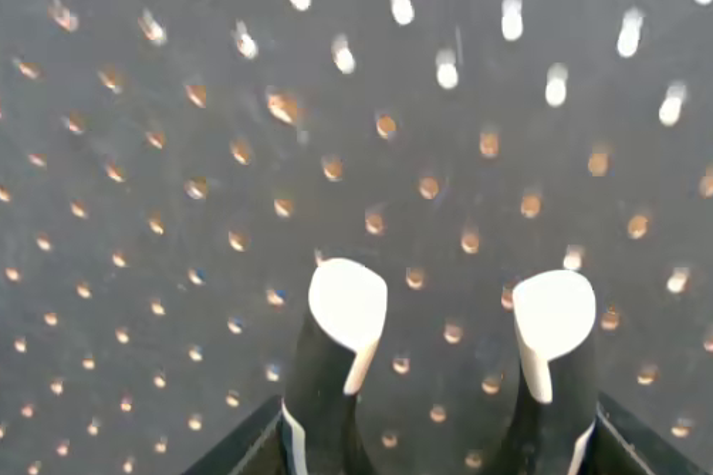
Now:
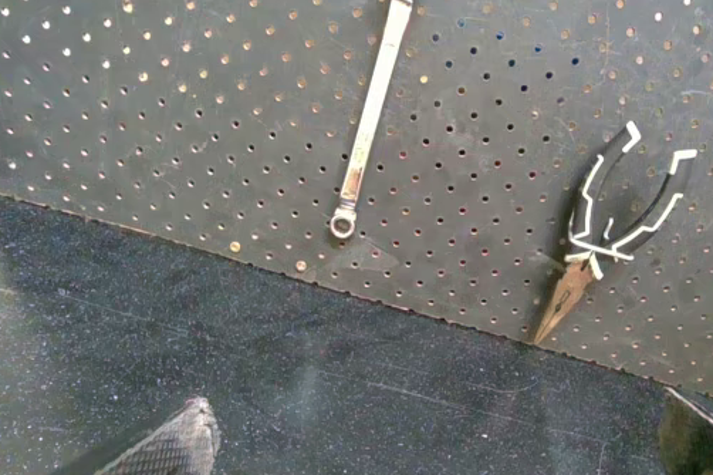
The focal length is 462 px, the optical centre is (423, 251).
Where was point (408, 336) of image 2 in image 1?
out of view
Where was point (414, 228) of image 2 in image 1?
out of view
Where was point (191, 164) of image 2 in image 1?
out of view
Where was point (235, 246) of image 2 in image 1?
out of view
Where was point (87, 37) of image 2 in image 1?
out of view
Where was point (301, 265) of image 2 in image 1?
out of view
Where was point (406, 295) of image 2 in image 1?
out of view
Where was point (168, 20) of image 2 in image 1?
out of view
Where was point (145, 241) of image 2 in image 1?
out of view
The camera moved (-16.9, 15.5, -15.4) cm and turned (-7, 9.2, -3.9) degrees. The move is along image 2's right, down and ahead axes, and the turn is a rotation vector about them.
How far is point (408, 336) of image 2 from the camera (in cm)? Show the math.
Same point in image 1: out of view, so can't triangulate
Depth ≈ 34.7 cm
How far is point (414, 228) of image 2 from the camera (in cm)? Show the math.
Same point in image 1: out of view, so can't triangulate
Depth ≈ 34.5 cm
